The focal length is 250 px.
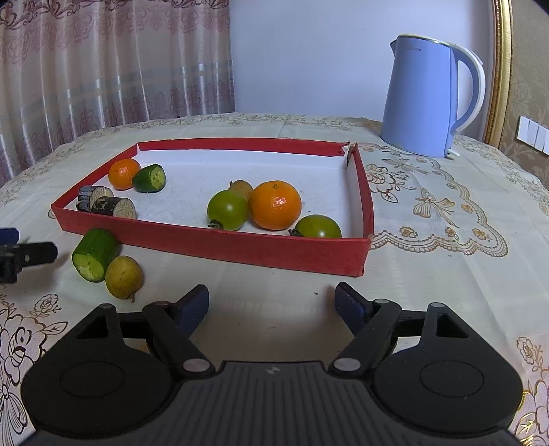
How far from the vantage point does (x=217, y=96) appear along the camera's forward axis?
1.216m

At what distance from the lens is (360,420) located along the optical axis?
38 mm

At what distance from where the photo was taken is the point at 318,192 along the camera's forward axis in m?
0.266

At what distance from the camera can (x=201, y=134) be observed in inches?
18.60

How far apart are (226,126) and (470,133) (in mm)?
891

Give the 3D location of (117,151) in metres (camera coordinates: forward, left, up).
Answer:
(0.430, 0.308, 0.154)

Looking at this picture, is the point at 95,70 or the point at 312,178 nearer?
the point at 312,178

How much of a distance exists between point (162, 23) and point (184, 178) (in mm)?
982

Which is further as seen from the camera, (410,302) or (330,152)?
(330,152)

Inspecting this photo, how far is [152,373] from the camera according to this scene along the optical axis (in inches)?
1.95

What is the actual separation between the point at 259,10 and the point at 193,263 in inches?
50.23

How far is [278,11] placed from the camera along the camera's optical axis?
86.3cm

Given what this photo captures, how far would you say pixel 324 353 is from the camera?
0.128 meters

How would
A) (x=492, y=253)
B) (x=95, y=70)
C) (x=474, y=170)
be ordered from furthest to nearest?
(x=95, y=70), (x=474, y=170), (x=492, y=253)

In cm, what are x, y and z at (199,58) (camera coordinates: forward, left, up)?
(102.4, 35.7, 83.2)

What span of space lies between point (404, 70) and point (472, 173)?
0.219m

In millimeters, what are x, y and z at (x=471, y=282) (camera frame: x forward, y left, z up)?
(159, -161, -43)

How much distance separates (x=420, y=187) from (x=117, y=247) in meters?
0.338

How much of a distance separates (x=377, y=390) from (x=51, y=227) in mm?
342

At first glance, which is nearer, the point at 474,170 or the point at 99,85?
the point at 474,170

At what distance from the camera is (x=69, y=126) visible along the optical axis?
0.693m

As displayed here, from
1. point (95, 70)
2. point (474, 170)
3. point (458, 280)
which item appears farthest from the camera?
point (95, 70)

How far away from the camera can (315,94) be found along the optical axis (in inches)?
40.39
